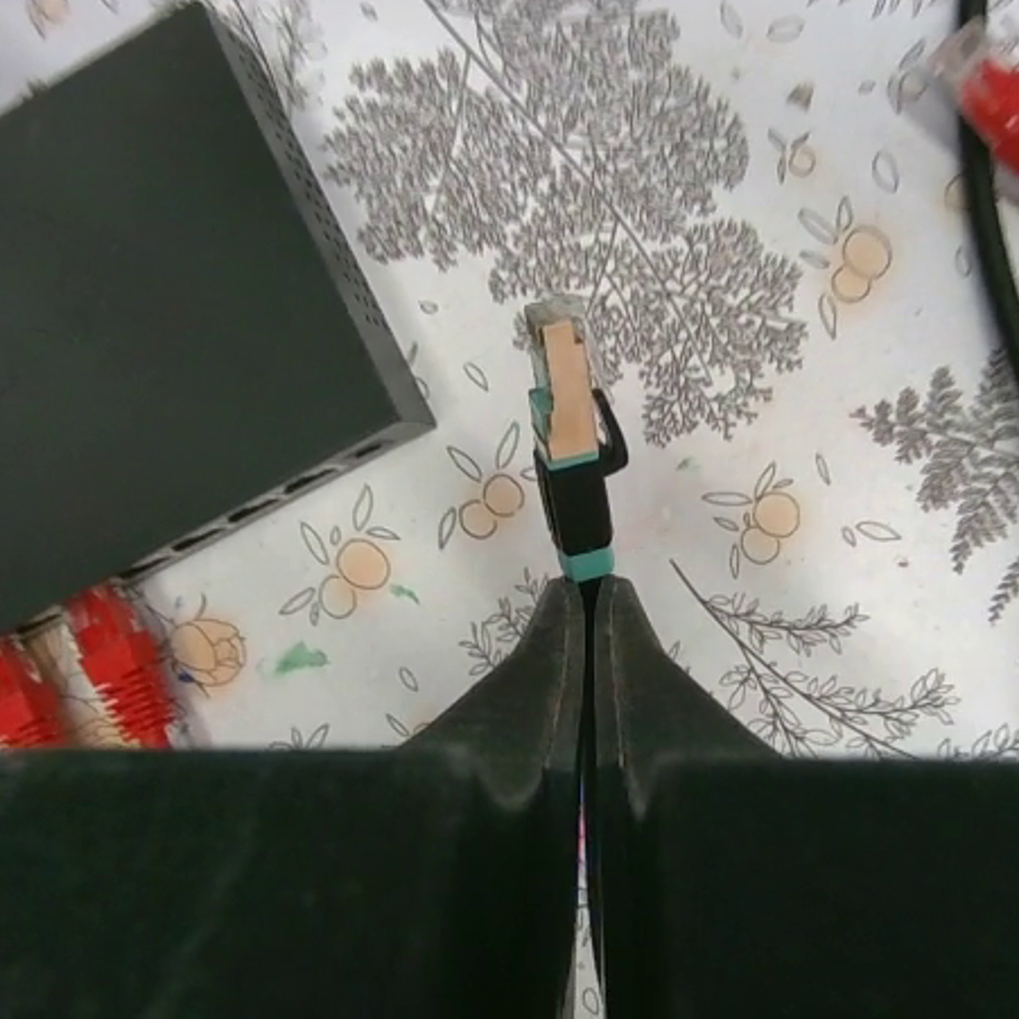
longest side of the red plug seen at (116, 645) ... 3.6 centimeters.
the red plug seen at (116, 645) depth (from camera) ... 19.4 centimeters.
